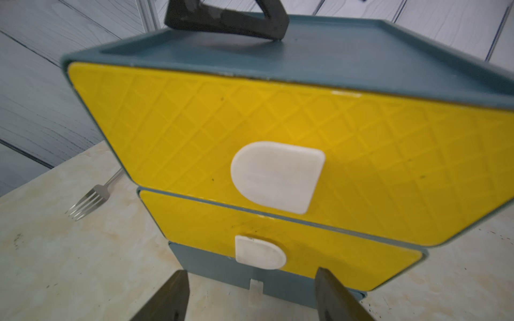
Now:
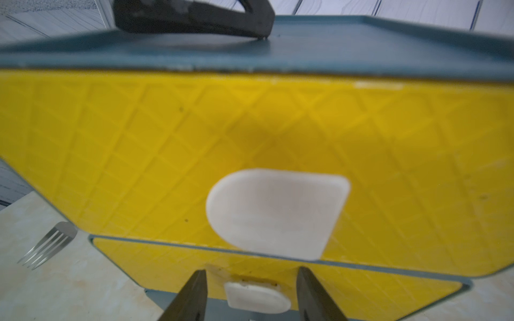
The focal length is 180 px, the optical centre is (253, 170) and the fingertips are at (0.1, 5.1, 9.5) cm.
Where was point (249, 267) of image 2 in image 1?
[255, 227]
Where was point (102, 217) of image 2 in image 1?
[152, 172]
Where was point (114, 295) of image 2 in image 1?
[140, 249]
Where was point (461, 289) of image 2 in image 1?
[421, 258]
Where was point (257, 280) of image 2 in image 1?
[261, 238]
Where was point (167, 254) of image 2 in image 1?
[194, 209]
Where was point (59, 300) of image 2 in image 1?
[97, 247]
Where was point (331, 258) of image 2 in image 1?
[317, 221]
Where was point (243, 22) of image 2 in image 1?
[263, 27]
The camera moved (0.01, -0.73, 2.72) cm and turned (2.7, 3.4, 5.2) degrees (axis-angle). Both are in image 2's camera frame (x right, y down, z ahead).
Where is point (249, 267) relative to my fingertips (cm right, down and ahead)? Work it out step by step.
Same point in image 1: (255, 227)
Lens distortion: small
Without the rotation = (255, 227) rotated by (-2.7, -3.4, -5.2) degrees = (250, 237)
Disparity in y = 237 - 267 = -30 px
Pixels from centre = 237 - 170 = 67 px
Depth = (focal length · move down - pixels from centre · move ahead) / disparity = (180 · (-0.73) - 67 · 2.72) / (-30) = (-131.4 - 182.24) / (-30) = -313.64 / (-30) = 10.5 cm
Right of the camera ≈ -0.2 cm
Down from the camera ≈ 5.2 cm
Offset = (right, down, depth) - fingertips = (-0.2, 5.2, 10.5) - (0.1, 5.1, 9.5) = (-0.3, 0.1, 1.0) cm
Between the fingers? maybe
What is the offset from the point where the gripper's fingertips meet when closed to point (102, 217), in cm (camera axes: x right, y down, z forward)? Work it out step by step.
Same point in image 1: (152, 172)
Lens distortion: small
Without the rotation = (152, 172) rotated by (-2.7, -3.4, -5.2) degrees = (138, 191)
Disparity in x = 138 - 102 = 36 px
Pixels from centre = 138 - 253 = -115 px
Depth = (focal length · move right - pixels from centre · move ahead) / disparity = (180 · 0.01 - (-115) · 2.72) / 36 = (1.8 - (-312.8)) / 36 = 314.6 / 36 = 8.7 cm
Right of the camera ≈ -7.4 cm
Down from the camera ≈ 2.1 cm
Offset = (right, down, depth) - fingertips = (-7.4, 2.1, 8.7) - (0.1, 5.1, 9.5) = (-7.5, -3.0, -0.8) cm
Between the fingers? no
